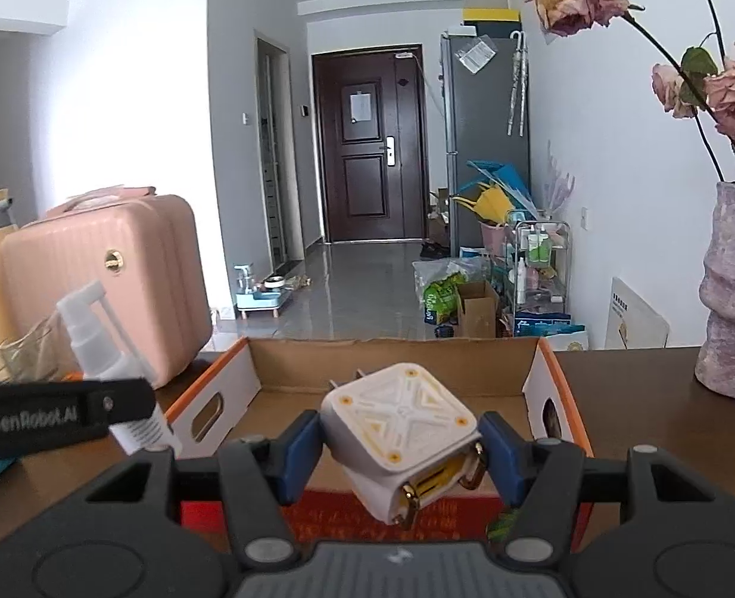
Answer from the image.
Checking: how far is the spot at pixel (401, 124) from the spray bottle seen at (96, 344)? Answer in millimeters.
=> 4593 millimeters
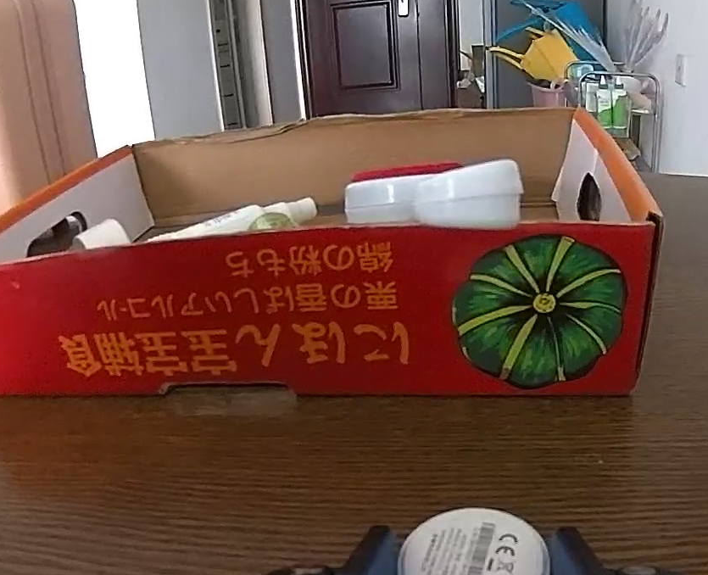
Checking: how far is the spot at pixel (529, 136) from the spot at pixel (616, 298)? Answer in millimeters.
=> 222 millimeters
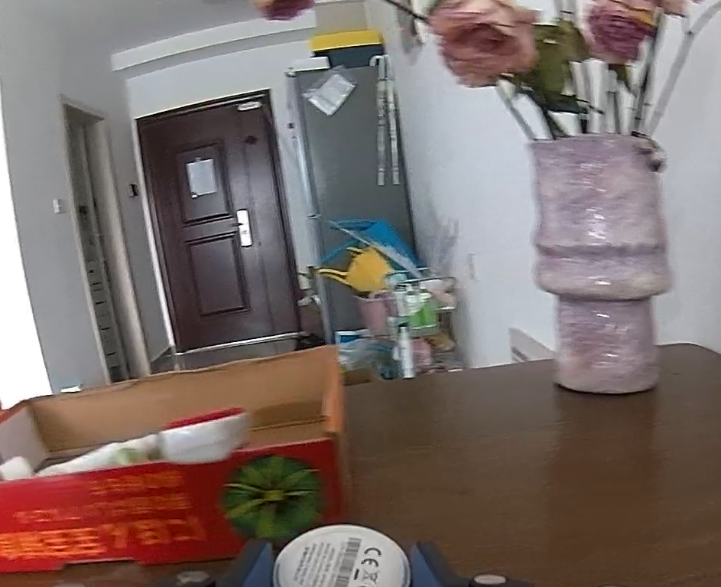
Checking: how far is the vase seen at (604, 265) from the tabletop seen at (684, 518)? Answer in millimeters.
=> 247 millimeters
